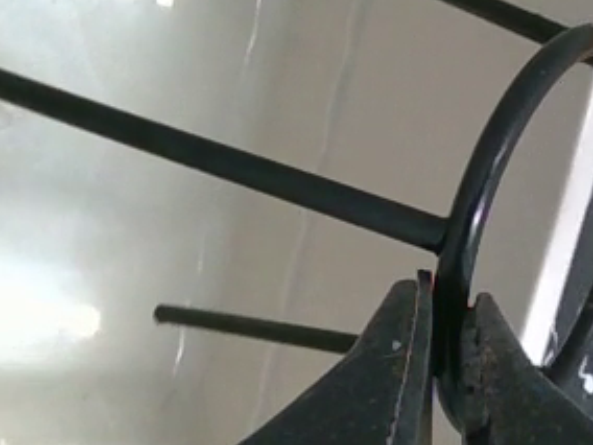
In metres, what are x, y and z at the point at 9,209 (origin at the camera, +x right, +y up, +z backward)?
(-0.087, 0.004, -0.302)

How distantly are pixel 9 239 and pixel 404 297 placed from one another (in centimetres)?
19.9

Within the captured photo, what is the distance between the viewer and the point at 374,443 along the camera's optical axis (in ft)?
0.270

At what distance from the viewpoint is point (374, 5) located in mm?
284

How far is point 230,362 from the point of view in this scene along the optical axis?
0.334 meters

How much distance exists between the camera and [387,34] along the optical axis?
277mm

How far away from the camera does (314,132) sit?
0.306m

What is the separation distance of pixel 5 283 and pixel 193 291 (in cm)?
6.3

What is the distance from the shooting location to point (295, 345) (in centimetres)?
30.4

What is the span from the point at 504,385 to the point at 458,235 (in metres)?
0.041

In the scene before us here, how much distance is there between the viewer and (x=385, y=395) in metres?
0.095

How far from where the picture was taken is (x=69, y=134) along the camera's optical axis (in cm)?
30.2

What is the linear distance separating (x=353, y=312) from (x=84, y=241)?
9.5 centimetres

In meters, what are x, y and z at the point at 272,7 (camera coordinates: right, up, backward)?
(-0.007, 0.075, -0.321)

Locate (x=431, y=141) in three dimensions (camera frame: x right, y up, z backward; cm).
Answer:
(3.9, 2.3, -25.7)

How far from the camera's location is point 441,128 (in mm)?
254
